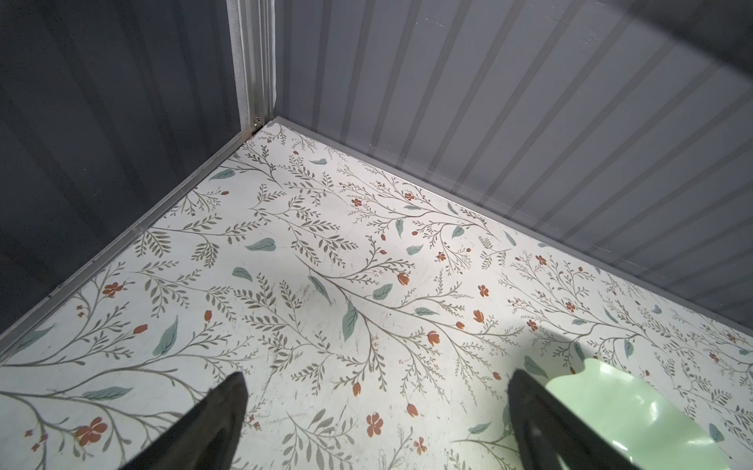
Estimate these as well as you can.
How far do I shift left or right to line up with the mint-green scalloped bowl at column 662, row 441, in cm? Tell me briefly.
=> Should be 29 centimetres to the right.
How far away along the pointing direction is the mint-green scalloped bowl at column 662, row 441 from the gripper fingertips, in cm? Tell me briefly.
=> About 9 centimetres, forward only.
In the image seen by the wrist camera, must the arm shift upward or downward to aim at the mint-green scalloped bowl at column 662, row 441? Tell me briefly.
=> Down, in the camera frame.
